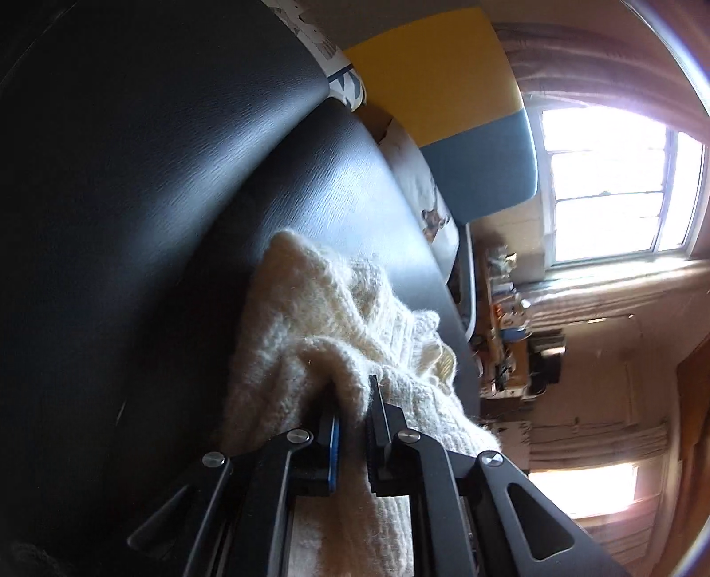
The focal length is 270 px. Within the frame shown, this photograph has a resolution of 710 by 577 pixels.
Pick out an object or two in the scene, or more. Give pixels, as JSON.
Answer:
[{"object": "cream knitted sweater", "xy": [329, 337]}, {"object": "bright window", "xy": [613, 187]}]

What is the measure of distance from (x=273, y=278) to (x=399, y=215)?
0.621 feet

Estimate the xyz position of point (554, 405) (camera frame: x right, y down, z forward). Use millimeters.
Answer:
(2181, 1034, 2202)

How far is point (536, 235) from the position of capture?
1229 millimetres

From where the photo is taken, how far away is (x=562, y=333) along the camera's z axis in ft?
6.332

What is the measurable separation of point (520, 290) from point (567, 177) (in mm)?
811

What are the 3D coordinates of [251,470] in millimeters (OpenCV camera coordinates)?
(-29, 47, 66)

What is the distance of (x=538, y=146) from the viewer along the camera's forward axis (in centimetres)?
82.9

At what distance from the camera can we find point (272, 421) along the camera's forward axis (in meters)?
0.086

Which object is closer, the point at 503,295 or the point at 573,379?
the point at 503,295

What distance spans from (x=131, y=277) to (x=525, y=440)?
3.199 meters

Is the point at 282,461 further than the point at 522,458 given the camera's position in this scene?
No

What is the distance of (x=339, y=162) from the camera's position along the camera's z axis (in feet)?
0.576

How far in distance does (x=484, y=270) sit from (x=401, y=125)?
0.869 m

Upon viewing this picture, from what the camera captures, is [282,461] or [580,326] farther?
[580,326]

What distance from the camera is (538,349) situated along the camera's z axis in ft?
6.858

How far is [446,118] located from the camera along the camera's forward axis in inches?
24.12

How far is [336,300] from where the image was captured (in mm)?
121
